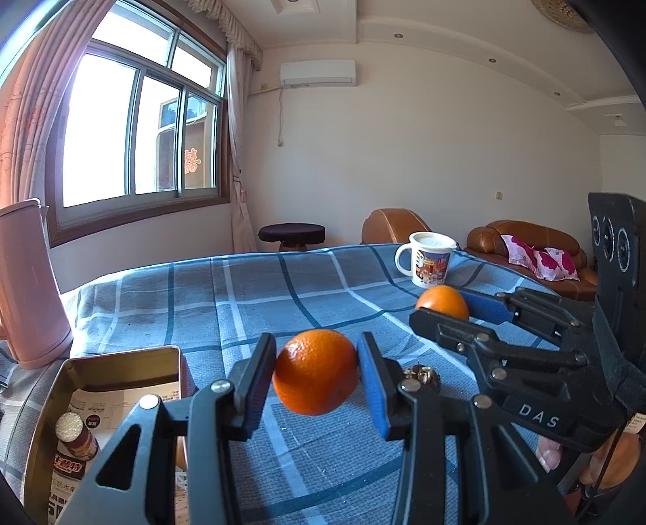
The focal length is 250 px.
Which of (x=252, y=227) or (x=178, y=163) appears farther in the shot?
(x=252, y=227)

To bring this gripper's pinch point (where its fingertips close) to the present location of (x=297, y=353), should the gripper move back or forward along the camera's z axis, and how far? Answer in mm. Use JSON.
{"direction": "back", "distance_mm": 21}

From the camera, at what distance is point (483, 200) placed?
221.7 cm

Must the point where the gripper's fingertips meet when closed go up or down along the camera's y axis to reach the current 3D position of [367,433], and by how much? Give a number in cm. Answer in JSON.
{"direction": "down", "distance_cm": 9.5}

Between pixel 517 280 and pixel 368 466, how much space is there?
0.447m

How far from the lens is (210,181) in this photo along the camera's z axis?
2.077 m

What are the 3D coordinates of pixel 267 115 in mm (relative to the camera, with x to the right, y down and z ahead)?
(-523, -1737, 2220)

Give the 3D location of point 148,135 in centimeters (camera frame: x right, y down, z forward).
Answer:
(-110.6, -93.5, 115.3)

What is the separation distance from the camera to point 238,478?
12.7cm

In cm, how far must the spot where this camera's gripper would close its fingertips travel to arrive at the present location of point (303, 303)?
27.1

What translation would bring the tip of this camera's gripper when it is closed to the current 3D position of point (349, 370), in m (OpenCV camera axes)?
(0.016, 0.009, -0.022)

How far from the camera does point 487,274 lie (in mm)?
428

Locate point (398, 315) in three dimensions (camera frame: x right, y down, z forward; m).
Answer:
(0.127, 0.060, 0.362)

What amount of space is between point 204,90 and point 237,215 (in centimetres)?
129.4

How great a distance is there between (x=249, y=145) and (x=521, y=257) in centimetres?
296.7

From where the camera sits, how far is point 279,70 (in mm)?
2015

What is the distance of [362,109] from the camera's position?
2099 millimetres

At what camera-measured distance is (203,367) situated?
0.796 feet

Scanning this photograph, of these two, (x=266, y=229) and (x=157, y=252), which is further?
(x=266, y=229)

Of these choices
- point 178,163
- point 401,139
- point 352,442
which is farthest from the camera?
point 401,139

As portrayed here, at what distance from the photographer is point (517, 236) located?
1984 millimetres

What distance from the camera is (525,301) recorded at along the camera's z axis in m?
0.122

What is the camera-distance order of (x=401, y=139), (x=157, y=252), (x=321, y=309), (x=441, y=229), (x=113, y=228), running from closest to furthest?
(x=321, y=309) → (x=113, y=228) → (x=157, y=252) → (x=401, y=139) → (x=441, y=229)

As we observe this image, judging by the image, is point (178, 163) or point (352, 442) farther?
point (178, 163)

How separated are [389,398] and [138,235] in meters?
1.526

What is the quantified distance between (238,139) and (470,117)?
2.523 metres

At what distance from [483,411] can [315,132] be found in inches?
105.19
